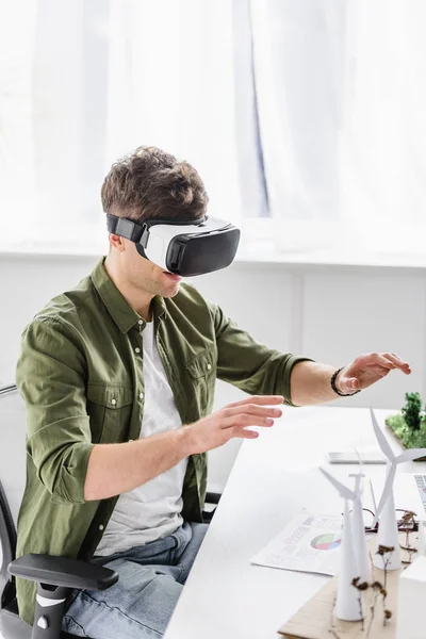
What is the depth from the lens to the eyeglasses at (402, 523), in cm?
160.4
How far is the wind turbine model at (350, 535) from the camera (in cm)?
122.7
